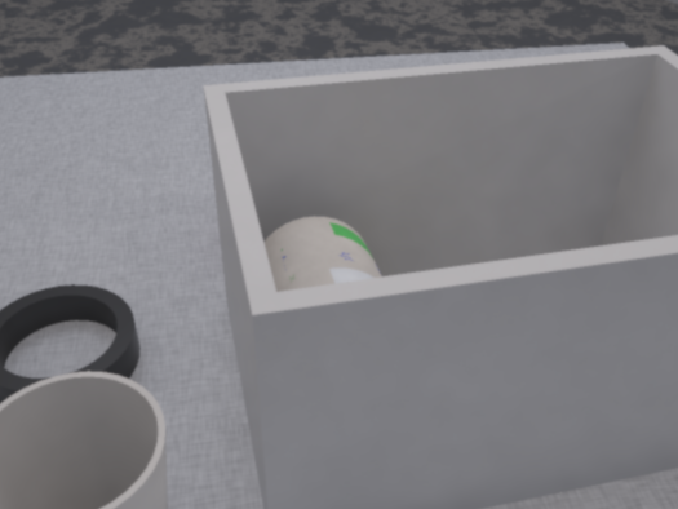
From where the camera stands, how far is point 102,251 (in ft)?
1.93

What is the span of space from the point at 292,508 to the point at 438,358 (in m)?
0.11

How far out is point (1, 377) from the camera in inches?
17.80

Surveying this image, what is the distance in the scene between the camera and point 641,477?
430mm

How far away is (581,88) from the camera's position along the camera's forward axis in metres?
0.49

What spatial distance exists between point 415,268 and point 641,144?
17.7 centimetres

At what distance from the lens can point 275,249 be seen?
43.2 cm

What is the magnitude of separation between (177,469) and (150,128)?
1.345ft

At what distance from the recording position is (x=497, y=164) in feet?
1.67

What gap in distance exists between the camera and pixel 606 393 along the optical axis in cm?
37.2

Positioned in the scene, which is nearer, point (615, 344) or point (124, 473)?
point (615, 344)

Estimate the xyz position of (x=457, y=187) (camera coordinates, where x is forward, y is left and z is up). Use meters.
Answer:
(0.513, -0.081, 0.045)

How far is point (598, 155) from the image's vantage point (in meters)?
0.52

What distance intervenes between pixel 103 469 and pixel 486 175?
304 mm

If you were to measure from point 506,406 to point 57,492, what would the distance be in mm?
224

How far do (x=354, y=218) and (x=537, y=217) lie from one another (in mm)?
140

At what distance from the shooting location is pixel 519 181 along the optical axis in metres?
0.52

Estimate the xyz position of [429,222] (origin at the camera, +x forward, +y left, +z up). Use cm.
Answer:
(52.6, -6.3, 2.2)

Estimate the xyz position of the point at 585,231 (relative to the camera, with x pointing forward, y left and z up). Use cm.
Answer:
(56.7, -18.7, 1.7)
